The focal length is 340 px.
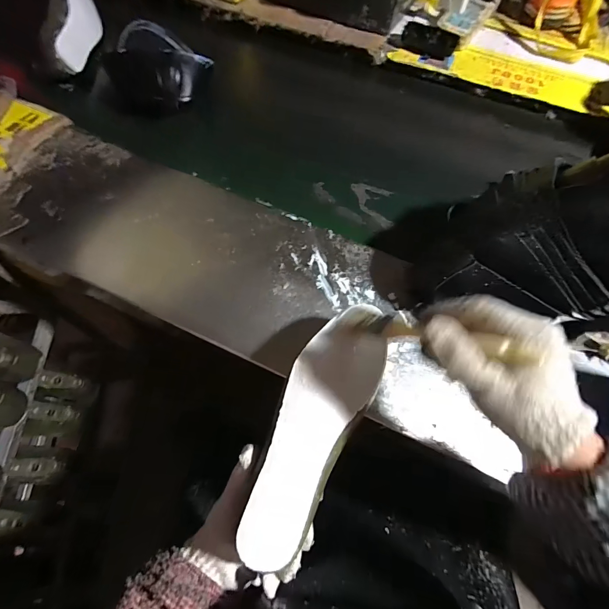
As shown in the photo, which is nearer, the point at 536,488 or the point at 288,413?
the point at 536,488

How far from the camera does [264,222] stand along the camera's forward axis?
19.19 inches

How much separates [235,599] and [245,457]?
0.128 metres

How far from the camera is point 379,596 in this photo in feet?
1.053

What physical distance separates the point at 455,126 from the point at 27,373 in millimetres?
878

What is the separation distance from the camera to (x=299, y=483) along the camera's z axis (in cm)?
29.5

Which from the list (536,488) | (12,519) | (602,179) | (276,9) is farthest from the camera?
(276,9)

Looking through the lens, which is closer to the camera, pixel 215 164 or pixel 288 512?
pixel 288 512

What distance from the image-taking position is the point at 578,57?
0.687m

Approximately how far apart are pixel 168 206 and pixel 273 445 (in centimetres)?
36.7

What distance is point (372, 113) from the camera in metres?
0.739

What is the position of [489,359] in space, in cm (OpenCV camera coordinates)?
(12.3, 3.6, 22.7)

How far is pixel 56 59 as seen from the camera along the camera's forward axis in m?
0.605

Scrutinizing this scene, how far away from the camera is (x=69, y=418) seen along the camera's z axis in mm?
675

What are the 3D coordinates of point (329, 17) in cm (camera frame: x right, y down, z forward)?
(5.3, -60.0, 71.6)

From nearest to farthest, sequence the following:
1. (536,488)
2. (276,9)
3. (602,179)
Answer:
1. (536,488)
2. (602,179)
3. (276,9)

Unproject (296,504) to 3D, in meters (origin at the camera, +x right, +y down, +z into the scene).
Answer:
(-0.007, 0.170, 0.291)

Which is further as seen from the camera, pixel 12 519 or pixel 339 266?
pixel 12 519

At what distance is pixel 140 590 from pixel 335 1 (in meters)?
0.971

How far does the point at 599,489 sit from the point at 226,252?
0.419 metres

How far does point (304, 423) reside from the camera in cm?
31.0

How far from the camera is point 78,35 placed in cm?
64.2

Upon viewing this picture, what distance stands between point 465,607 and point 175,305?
0.506m
